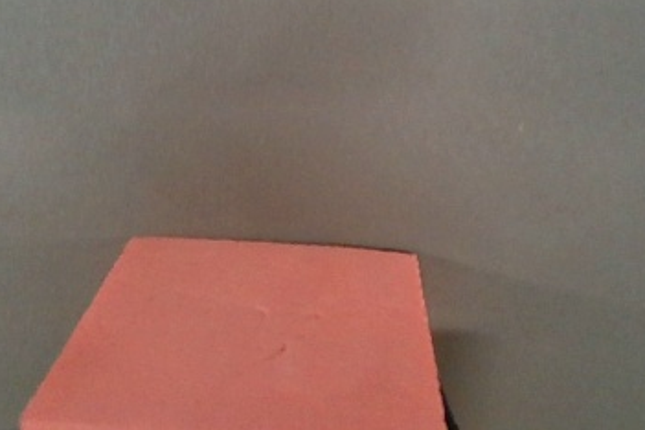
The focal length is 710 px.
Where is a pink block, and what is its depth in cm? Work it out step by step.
Position in the image: (234, 421)
Edge pixels: (26, 408), (441, 408)
Apparent size = 441 - 26 = 415 px
Physical size ≈ 6.2 cm
Distance = focal length × physical size / apparent size = 710 × 6.2 / 415 = 10.6 cm
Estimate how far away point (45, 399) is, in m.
0.11
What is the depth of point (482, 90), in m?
0.14
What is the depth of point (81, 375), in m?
0.11
